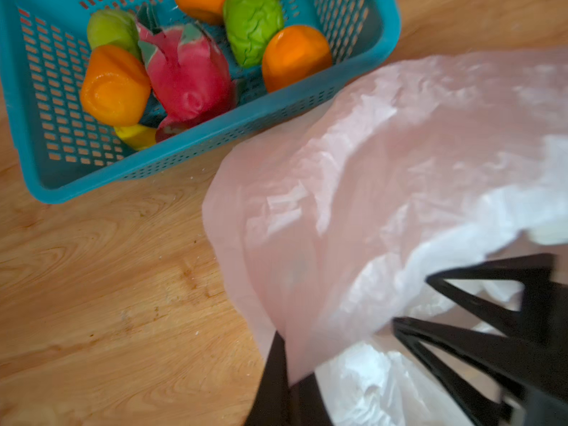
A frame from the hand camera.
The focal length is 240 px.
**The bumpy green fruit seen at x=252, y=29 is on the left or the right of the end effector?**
Left

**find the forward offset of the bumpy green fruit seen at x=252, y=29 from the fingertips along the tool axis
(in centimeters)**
23.9 cm

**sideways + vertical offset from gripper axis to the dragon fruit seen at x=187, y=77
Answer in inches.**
Left: 3.6 in, up: 3.3 in

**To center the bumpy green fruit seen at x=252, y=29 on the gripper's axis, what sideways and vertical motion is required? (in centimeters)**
Left: 3.3 cm, up: 12.6 cm

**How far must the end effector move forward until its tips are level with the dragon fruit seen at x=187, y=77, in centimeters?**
19.4 cm

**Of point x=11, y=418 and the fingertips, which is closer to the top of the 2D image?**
The fingertips

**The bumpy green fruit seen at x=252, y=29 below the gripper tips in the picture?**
No

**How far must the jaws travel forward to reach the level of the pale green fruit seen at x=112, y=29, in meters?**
0.260 m

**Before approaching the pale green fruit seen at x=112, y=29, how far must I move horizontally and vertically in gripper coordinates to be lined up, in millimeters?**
Left: 190 mm, up: 128 mm

